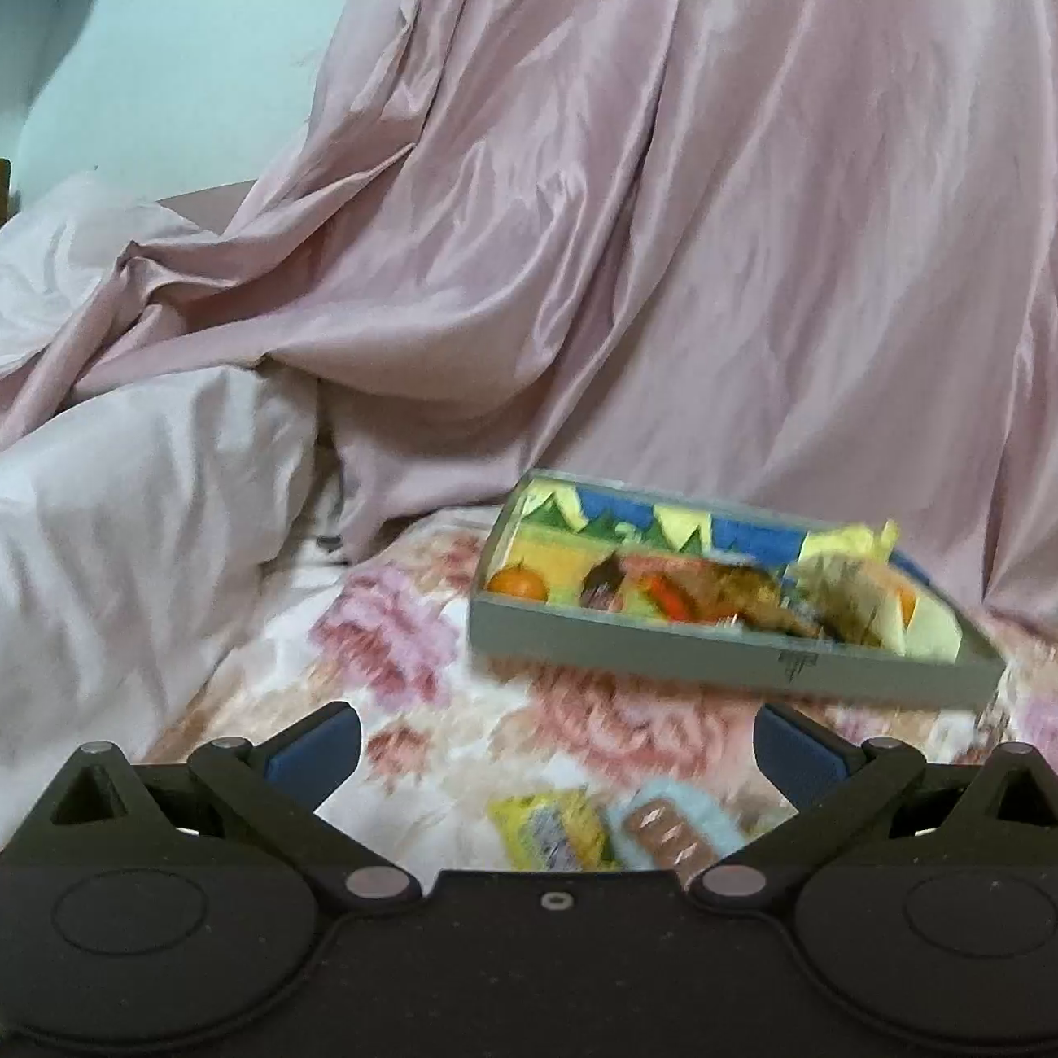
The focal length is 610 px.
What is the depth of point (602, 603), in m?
0.385
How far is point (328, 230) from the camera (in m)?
0.479
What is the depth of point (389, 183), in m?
0.464
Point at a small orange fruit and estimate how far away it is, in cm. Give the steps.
Pixel: (511, 578)
Edges: (493, 575), (547, 586)
Apparent size = sqrt((547 - 493)^2 + (586 - 575)^2) = 55 px
Real size ≈ 3.3 cm
Depth = focal length * real size / apparent size = 610 * 3.3 / 55 = 36.6 cm
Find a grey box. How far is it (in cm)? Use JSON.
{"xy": [502, 626], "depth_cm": 32.2}
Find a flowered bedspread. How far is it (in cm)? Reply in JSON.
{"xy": [461, 732], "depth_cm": 36.4}
